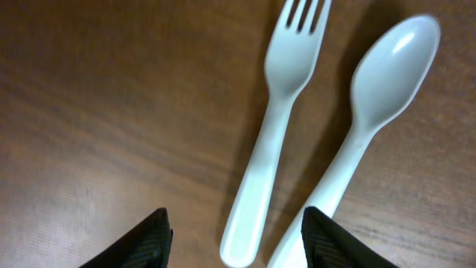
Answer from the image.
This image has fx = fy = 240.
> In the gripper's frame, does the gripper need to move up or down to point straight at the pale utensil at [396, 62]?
up
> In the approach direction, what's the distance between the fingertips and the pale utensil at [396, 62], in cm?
around 5.6 cm
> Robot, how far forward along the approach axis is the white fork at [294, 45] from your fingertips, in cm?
around 6.0 cm
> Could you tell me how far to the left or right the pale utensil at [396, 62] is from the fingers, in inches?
3.2 in to the right
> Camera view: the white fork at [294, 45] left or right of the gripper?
right
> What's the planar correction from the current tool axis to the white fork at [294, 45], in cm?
2.9 cm to the right; 5.9 cm up
